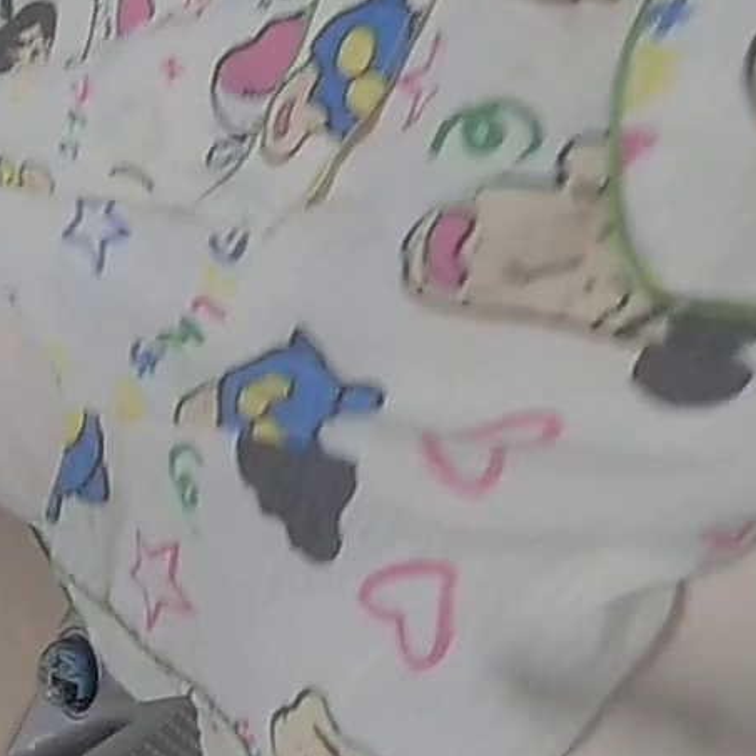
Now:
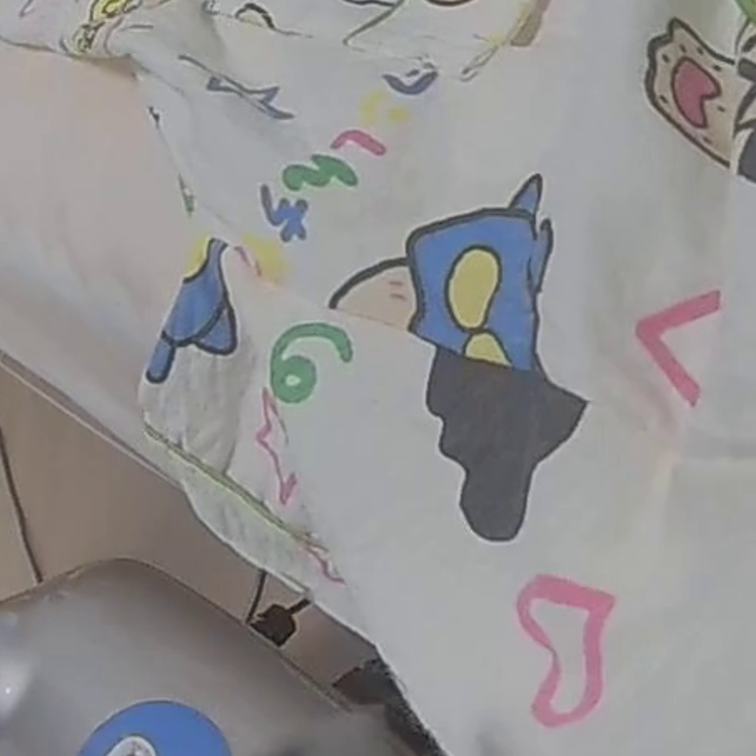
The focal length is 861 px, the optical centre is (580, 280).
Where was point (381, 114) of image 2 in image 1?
moved
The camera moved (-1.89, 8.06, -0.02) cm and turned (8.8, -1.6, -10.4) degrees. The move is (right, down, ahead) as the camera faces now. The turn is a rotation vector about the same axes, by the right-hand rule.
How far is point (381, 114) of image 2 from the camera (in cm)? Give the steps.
Match in image 1: it moved, so can't triangulate
Estimated depth ≈ 15.8 cm
